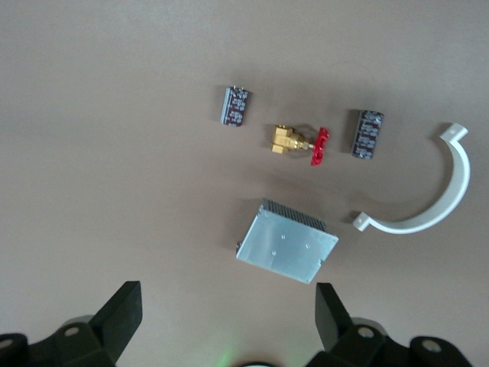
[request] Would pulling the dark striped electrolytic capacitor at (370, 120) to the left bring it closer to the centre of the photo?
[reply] yes
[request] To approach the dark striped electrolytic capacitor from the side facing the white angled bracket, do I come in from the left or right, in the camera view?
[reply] right
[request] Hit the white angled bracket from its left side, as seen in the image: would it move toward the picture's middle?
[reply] no
